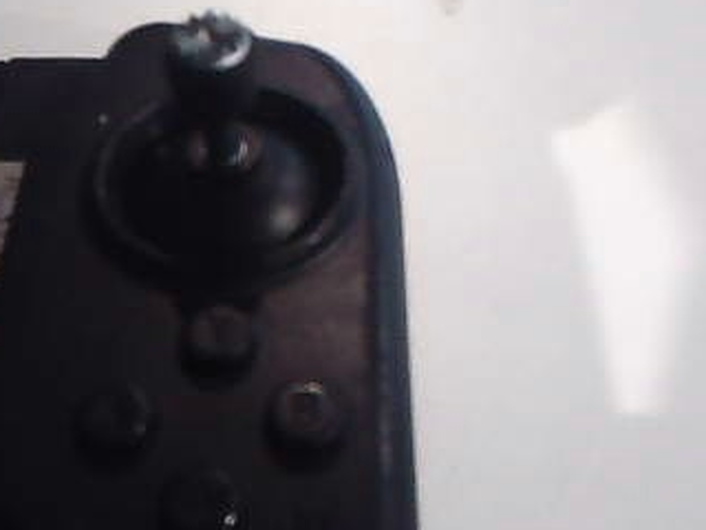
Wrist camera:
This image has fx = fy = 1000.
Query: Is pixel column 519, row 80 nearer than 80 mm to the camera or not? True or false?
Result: False
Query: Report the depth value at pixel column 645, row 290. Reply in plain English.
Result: Roughly 153 mm.
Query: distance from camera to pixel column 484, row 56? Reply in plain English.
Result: Looks like 177 mm.
